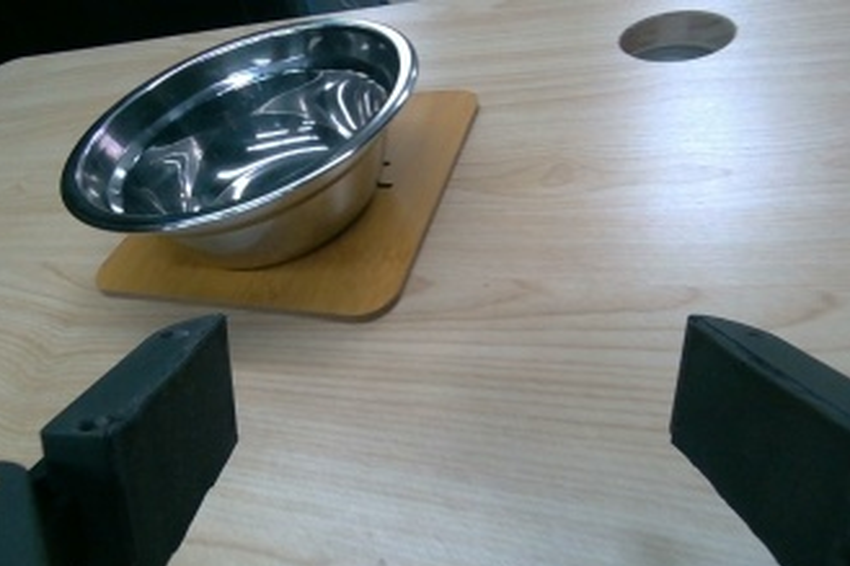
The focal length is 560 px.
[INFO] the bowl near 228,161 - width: 11 cm
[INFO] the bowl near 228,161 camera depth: 25 cm
